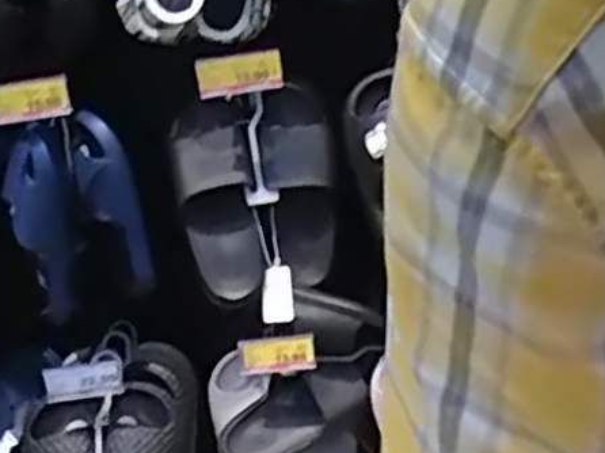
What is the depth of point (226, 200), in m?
1.099
